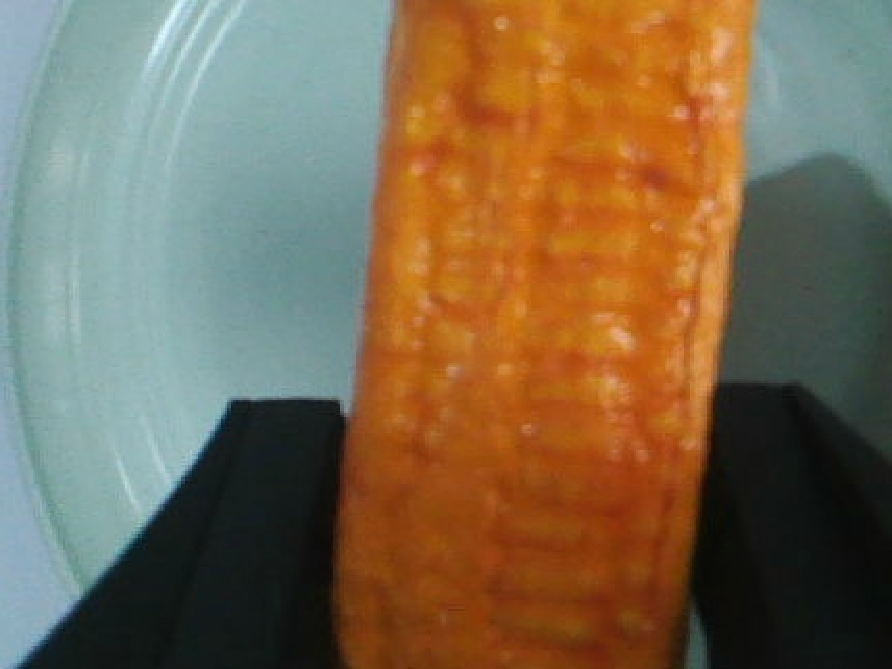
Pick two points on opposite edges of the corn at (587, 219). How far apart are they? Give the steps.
Physical size ≈ 3.3 cm
Endpoints: (375, 197), (733, 235)
Size in pixels = √((733 - 375)² + (235 - 197)²) = 360 px
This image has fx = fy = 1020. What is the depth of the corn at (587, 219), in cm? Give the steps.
Depth = focal length × physical size / size in pixels = 1020 × 3.3 / 360 = 9.3 cm
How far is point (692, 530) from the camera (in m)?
0.09
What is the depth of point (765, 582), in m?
0.08
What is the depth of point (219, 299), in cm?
21.6
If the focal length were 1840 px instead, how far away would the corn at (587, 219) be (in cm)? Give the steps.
Depth = focal length × physical size / size in pixels = 1840 × 3.3 / 360 = 16.9 cm
